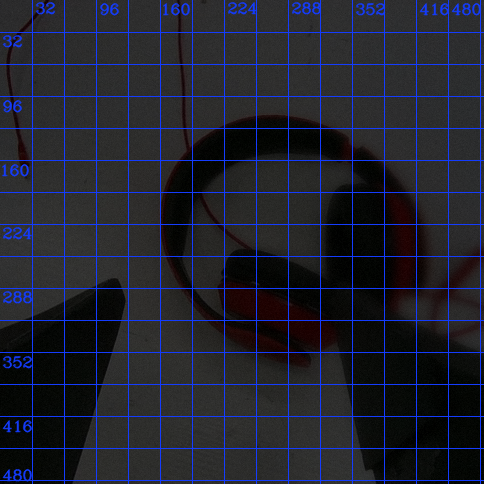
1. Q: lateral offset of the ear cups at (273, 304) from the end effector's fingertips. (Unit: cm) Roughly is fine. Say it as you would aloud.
Right two centimetres.
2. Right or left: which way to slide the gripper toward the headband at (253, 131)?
Right.
